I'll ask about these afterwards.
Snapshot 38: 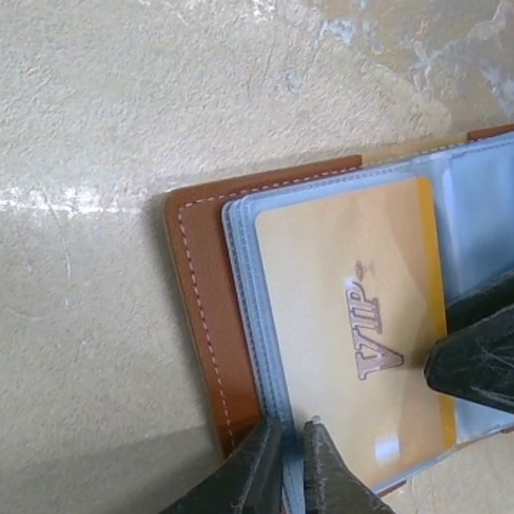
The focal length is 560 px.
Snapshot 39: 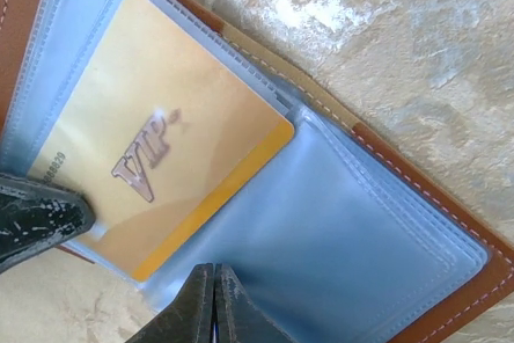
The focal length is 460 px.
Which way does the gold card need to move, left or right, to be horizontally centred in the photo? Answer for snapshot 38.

left

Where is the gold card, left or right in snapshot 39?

left

